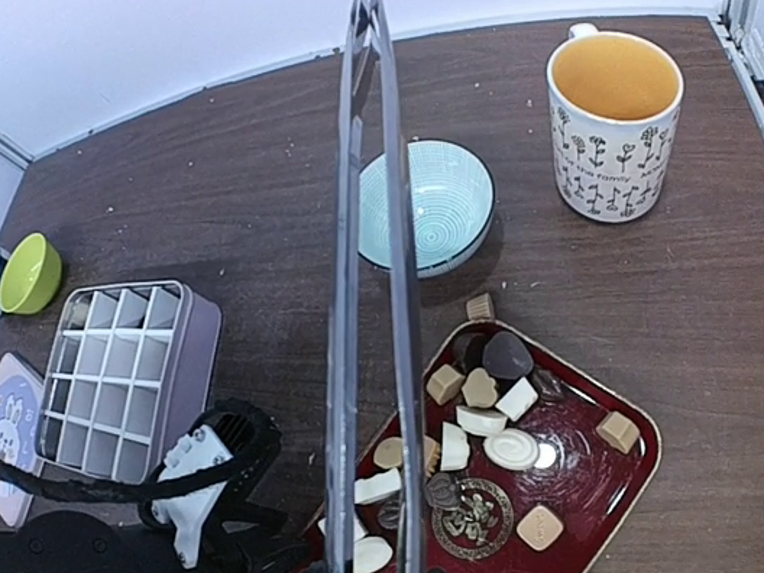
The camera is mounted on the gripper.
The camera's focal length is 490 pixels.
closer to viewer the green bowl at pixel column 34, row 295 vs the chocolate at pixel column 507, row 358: the chocolate
